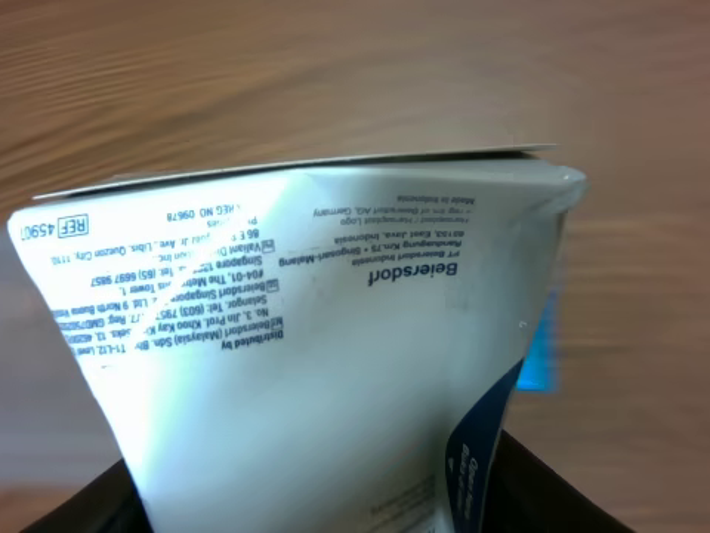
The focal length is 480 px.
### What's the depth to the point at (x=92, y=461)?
~345 mm

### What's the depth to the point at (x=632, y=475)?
~284 mm

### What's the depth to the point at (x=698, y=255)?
~271 mm

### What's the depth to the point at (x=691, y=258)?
~271 mm

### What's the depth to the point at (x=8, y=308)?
~347 mm

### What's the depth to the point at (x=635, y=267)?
~276 mm

